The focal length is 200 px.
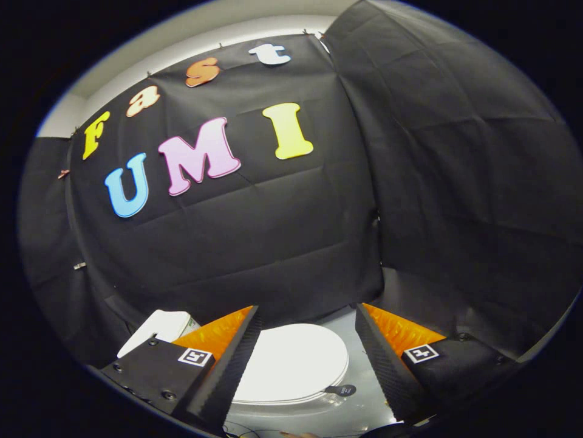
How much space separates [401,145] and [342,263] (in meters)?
0.645

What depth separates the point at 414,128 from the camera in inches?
20.66

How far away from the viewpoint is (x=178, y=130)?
2.443ft

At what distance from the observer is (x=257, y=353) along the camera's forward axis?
47.1cm

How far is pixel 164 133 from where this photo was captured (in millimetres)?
742

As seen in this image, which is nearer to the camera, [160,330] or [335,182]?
[160,330]

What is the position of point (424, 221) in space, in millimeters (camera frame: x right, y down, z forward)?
(500, 7, 630)

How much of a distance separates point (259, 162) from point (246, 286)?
63.8 centimetres

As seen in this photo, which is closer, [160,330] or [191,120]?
[160,330]

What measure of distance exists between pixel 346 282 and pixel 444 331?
1.969 feet

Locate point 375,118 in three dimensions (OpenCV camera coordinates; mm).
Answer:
(337, -489, 678)

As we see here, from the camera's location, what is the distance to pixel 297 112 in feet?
2.484

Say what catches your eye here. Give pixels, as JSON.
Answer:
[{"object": "white oval toilet lid", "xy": [293, 362]}]

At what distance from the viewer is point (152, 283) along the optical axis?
0.833 m

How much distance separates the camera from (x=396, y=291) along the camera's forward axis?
0.893m

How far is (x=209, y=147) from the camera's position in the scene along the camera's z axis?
0.761 m

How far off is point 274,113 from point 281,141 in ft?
0.534

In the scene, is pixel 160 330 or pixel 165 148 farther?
pixel 165 148
